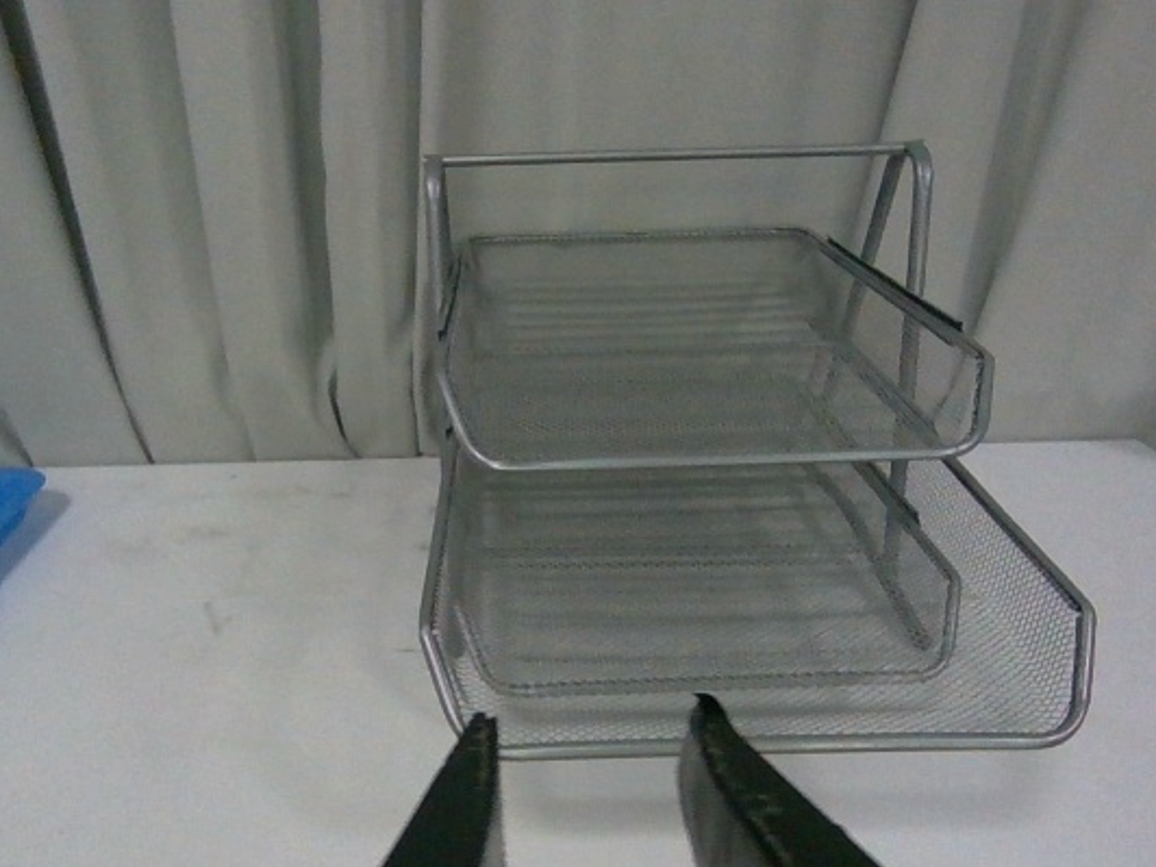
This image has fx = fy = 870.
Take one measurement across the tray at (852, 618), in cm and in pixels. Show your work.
Actual size ≈ 25.1 cm
Edge pixels: (424, 601), (1091, 616)
Size in pixels = √((1091 − 424)² + (616 − 601)²) = 667 px
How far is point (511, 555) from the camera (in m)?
0.62
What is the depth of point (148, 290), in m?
0.66
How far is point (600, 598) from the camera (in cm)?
57.4
